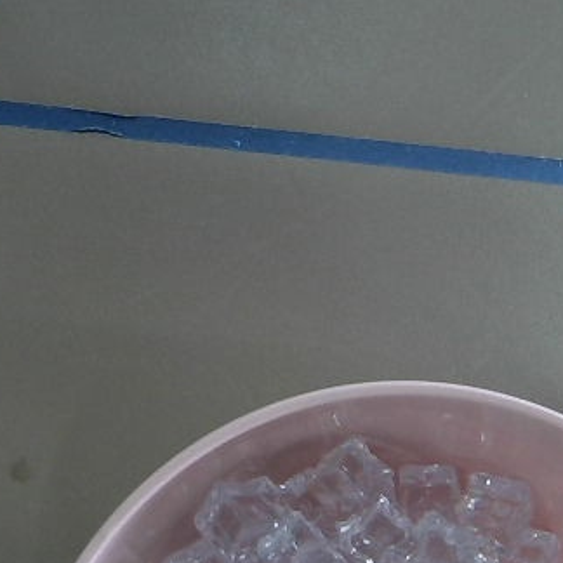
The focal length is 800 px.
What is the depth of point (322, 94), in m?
0.325
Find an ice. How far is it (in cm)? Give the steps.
Pixel: (426, 487)
Edge pixels: (398, 492), (457, 492)
Size in the image = 457 - 398 = 59 px
True size ≈ 1.9 cm
Distance from the camera = focal length × true size / size in the image = 800 × 1.9 / 59 = 25.8 cm
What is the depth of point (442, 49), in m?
0.328
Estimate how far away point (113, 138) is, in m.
0.321
